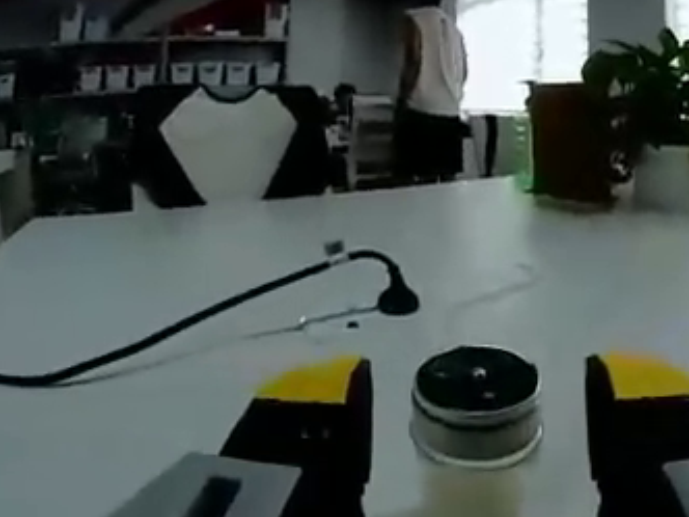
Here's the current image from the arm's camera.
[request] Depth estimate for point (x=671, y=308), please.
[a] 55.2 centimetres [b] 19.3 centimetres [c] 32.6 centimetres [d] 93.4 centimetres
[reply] c
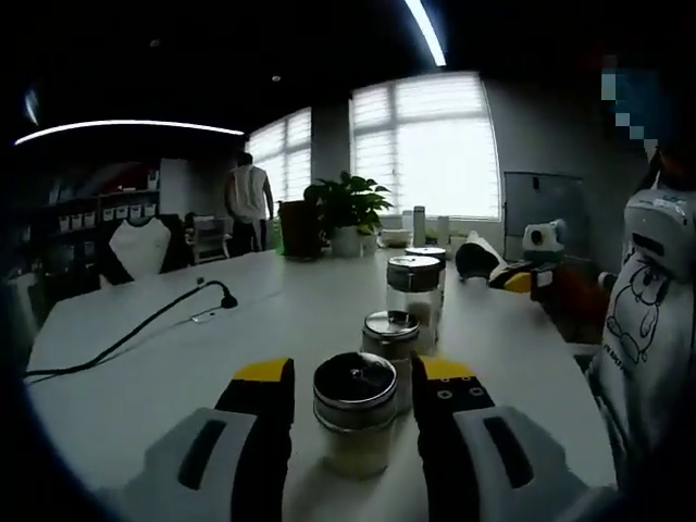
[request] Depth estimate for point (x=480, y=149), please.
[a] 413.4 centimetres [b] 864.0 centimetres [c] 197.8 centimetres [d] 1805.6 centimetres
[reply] c
